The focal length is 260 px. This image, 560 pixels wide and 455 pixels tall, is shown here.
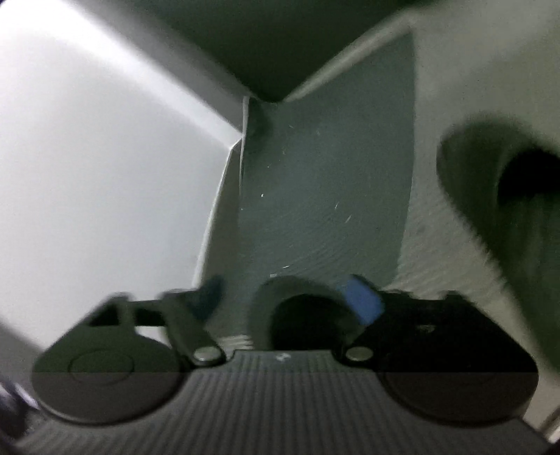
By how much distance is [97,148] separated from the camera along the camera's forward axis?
1.193ft

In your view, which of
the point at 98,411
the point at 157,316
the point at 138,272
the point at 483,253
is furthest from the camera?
the point at 138,272

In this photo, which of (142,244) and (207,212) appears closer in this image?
(142,244)

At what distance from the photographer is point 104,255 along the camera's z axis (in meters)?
0.313

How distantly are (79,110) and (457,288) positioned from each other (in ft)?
2.133

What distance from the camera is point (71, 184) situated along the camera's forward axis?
0.993 feet

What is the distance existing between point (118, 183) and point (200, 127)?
1.027 ft

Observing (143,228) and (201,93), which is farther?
(201,93)

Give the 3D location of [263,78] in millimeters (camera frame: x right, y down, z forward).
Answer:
(-73, -489, 767)

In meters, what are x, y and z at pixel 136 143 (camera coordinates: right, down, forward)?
(-0.297, -0.164, 0.442)

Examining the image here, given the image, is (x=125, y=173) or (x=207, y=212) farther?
(x=207, y=212)

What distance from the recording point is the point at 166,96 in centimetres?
56.9

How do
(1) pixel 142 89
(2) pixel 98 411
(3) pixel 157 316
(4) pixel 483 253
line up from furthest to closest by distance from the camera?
(1) pixel 142 89, (4) pixel 483 253, (3) pixel 157 316, (2) pixel 98 411

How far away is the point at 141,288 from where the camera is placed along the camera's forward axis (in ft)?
1.114

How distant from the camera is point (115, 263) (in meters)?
0.323

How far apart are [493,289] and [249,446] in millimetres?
257

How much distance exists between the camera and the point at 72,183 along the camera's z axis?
0.999 ft

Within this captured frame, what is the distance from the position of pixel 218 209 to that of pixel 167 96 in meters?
0.346

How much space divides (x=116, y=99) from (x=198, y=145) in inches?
9.32

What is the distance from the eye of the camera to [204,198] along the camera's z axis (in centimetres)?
52.9

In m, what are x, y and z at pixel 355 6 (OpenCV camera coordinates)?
(0.214, -0.668, 0.563)

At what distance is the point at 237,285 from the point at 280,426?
1.488 ft

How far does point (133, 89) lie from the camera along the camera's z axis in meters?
0.484
